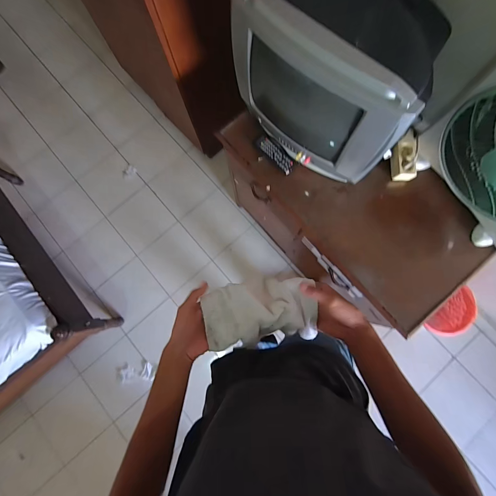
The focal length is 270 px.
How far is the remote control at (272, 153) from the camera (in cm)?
84.1
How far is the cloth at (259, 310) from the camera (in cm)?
50.3
